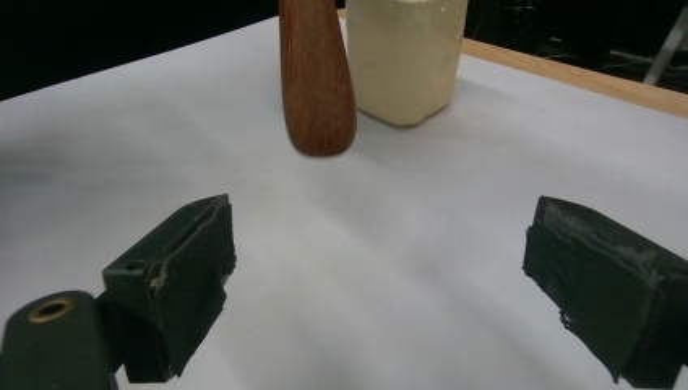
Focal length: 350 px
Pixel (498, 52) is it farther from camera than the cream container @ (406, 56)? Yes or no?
Yes.
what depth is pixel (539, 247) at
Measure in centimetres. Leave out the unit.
9
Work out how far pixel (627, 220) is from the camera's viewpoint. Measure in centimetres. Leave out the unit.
23
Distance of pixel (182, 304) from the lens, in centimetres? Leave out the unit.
7
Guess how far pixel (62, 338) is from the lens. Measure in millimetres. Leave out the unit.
54
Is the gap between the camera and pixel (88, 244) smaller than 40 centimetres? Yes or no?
Yes.
